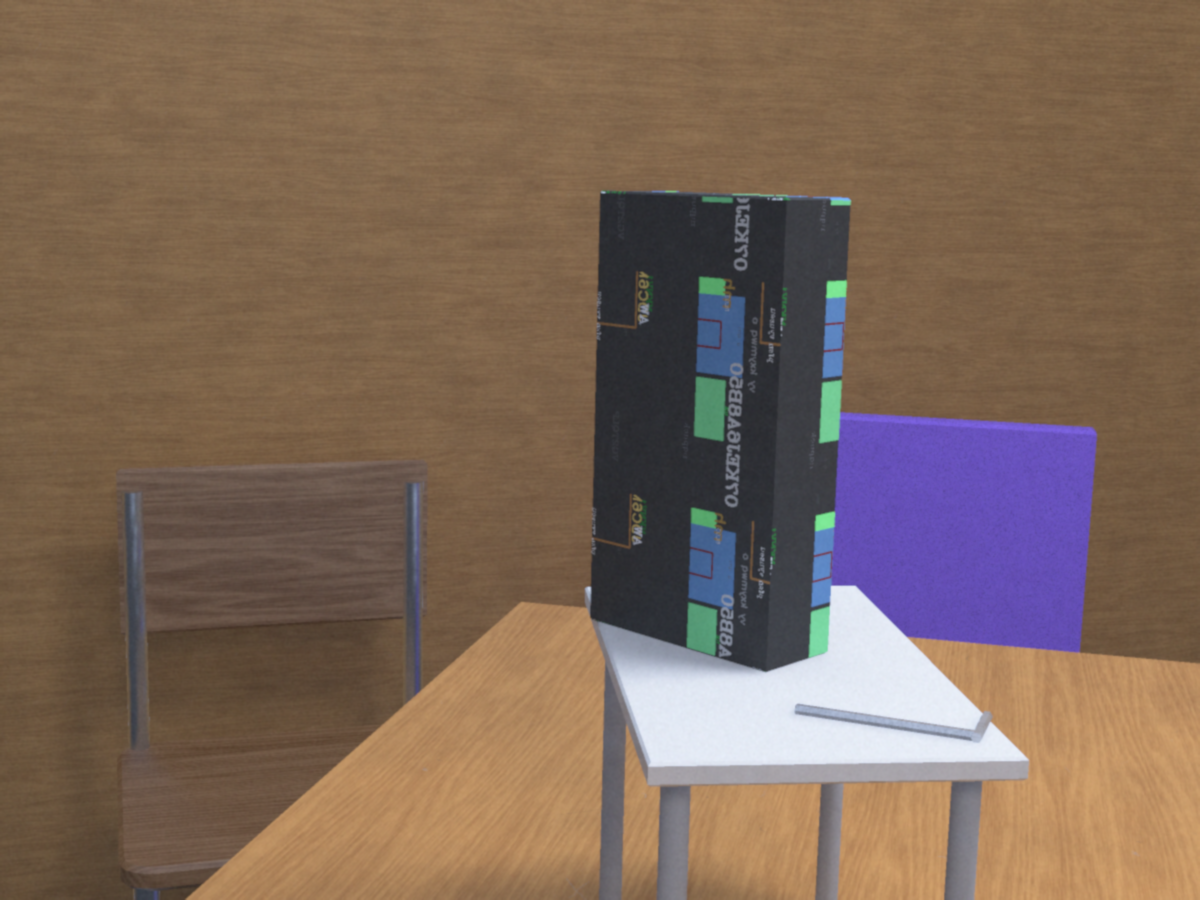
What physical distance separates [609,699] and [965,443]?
4.158 feet

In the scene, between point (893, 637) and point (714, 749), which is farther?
point (893, 637)

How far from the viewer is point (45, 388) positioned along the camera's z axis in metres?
2.312

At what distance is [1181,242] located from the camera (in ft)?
9.294

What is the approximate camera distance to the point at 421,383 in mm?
2474

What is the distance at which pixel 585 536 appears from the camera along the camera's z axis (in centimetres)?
259.8

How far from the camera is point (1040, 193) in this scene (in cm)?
273.3

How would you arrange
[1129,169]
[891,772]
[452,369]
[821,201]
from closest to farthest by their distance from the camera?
[891,772]
[821,201]
[452,369]
[1129,169]

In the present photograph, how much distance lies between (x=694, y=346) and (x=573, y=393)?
1964 millimetres

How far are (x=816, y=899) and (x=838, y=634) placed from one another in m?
0.149

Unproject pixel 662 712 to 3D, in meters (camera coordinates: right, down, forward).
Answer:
(0.021, 0.089, 0.536)

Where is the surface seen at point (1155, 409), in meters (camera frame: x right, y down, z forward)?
(1.007, -0.073, 2.878)

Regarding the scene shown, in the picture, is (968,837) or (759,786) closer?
(968,837)

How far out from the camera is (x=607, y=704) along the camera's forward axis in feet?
2.231

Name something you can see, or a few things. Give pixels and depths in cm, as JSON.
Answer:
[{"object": "hex key", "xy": [898, 722], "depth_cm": 52.3}]

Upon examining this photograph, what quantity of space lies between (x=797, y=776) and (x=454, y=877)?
291mm

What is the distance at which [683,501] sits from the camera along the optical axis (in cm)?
60.0

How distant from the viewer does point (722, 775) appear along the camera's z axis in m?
0.493
